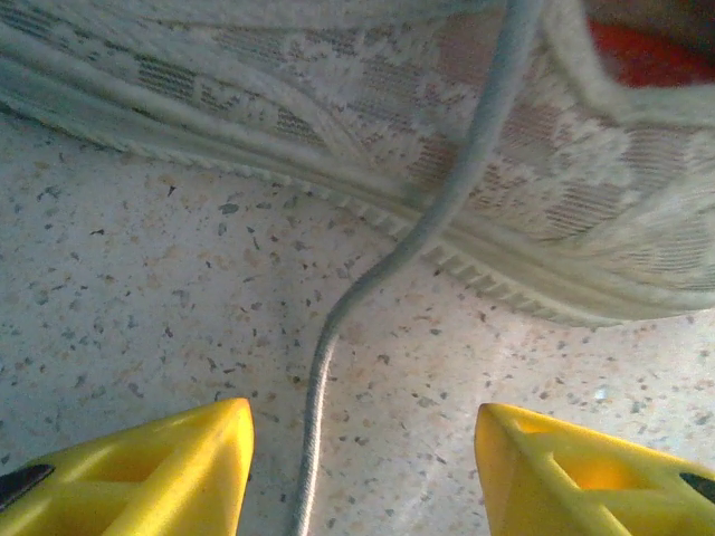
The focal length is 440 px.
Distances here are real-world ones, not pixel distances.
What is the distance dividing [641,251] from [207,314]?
102 millimetres

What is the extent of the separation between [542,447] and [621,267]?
38mm

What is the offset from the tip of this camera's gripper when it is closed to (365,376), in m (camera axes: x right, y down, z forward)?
(0.001, -0.003, 0.032)

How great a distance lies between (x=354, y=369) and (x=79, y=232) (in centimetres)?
8.3

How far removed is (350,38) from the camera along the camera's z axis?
7.3cm

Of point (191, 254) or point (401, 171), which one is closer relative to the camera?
point (401, 171)

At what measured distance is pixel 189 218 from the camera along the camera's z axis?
0.118 metres

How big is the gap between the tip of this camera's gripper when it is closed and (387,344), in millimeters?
36

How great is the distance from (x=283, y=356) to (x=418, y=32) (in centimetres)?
8.7

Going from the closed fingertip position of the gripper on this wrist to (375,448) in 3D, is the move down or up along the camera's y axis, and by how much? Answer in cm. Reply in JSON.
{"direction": "down", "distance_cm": 1.8}

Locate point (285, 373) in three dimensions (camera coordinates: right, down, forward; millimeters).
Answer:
(-20, 30, 122)

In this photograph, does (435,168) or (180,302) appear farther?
(180,302)

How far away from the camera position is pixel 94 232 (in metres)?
0.114

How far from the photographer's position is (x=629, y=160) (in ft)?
0.240

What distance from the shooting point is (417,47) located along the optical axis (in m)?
0.071

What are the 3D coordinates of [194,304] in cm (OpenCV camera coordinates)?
(-4.4, 1.0, 11.8)

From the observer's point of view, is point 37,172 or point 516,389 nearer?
point 37,172

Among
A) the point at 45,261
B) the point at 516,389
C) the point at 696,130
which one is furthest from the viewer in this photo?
the point at 516,389

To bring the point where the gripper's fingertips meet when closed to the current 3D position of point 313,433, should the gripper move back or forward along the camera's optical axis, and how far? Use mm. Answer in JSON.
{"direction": "forward", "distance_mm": 29}

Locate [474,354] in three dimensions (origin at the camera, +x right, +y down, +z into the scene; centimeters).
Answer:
(3.5, 2.6, 13.1)

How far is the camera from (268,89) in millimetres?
74

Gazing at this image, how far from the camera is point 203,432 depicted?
75 millimetres

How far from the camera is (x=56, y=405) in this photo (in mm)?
112

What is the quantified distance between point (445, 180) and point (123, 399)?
3.93 inches

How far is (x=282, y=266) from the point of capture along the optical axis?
122mm

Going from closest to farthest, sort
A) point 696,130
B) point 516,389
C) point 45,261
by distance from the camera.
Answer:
point 696,130
point 45,261
point 516,389

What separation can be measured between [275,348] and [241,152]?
59 mm
